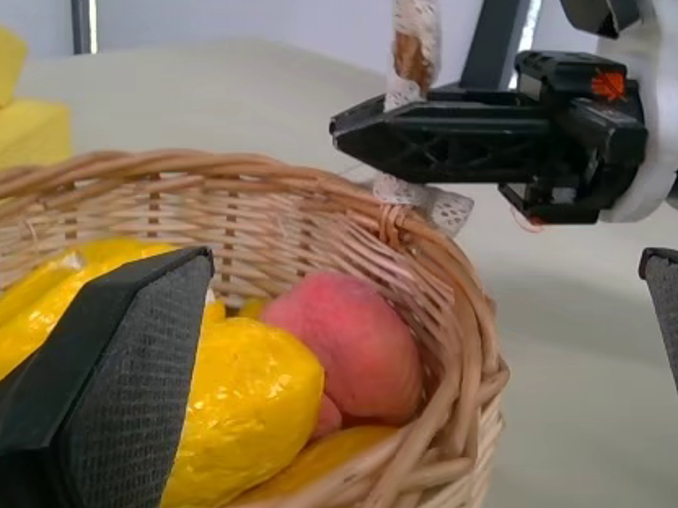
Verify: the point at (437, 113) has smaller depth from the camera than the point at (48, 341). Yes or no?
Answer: No.
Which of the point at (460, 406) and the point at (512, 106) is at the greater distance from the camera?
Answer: The point at (512, 106).
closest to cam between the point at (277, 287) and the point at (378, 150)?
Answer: The point at (378, 150).
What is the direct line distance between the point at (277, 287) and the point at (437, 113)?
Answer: 11.5 centimeters.
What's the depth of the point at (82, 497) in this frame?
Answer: 6.4 centimeters.
